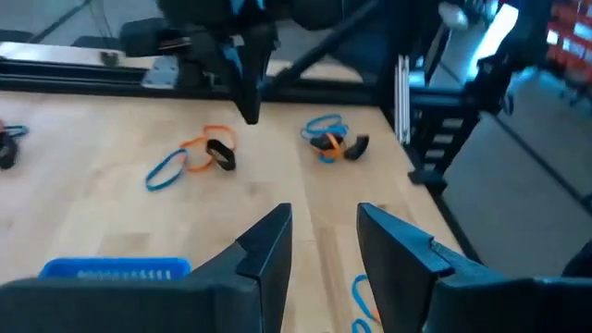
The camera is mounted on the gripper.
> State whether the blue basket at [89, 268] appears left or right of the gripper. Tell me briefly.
Should be left.
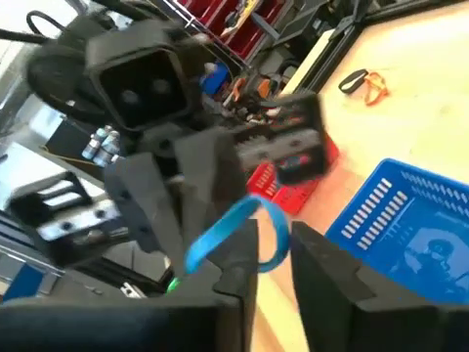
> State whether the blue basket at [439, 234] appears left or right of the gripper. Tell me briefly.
Should be right.
